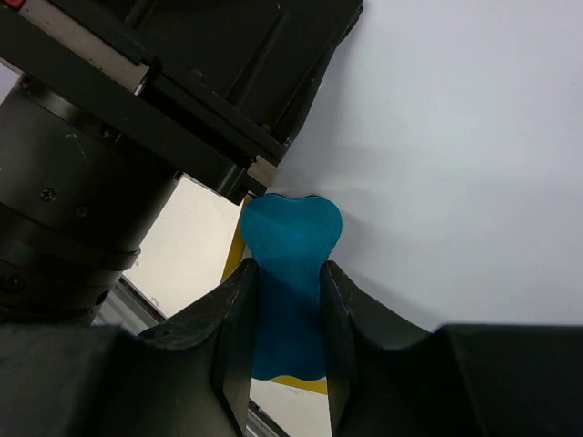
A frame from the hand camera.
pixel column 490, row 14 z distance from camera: 16 cm
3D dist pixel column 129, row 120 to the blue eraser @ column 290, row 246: 7 cm
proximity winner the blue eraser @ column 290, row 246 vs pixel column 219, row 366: pixel column 219, row 366
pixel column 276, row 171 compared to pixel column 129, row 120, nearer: pixel column 129, row 120
